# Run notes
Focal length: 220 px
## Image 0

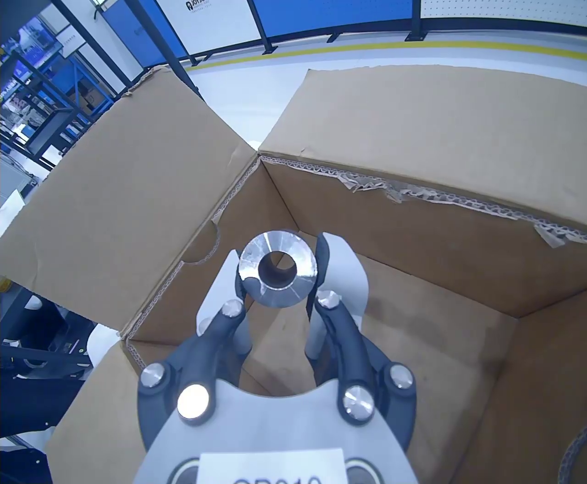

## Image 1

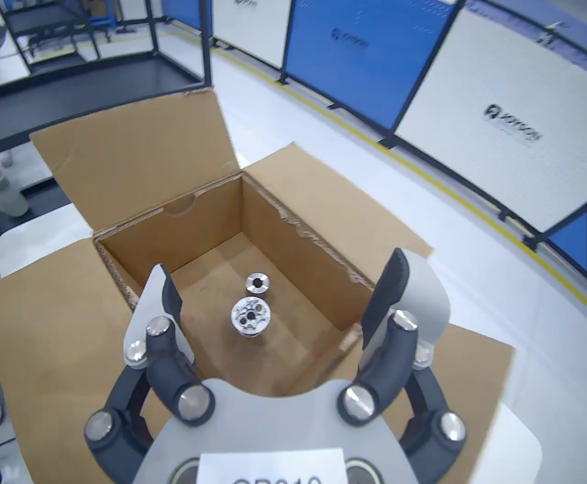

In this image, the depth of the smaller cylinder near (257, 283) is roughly fifteen inches.
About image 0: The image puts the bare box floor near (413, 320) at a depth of ten inches.
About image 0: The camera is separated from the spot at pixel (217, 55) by one hundred eight inches.
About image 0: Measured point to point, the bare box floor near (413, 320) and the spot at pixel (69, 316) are fifty-seven inches apart.
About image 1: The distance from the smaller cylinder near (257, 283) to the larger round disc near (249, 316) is two inches.
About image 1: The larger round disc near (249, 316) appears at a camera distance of fourteen inches.
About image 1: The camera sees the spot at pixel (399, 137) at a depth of eighty inches.
